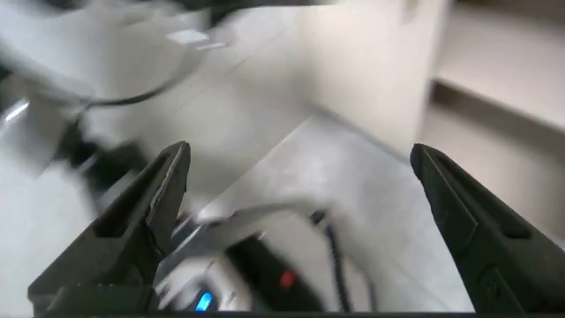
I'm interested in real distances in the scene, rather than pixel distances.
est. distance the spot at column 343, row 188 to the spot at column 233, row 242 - 42.9 cm
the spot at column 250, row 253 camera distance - 63.2 cm
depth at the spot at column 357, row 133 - 103.6 cm
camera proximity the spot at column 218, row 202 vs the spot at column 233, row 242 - The spot at column 233, row 242
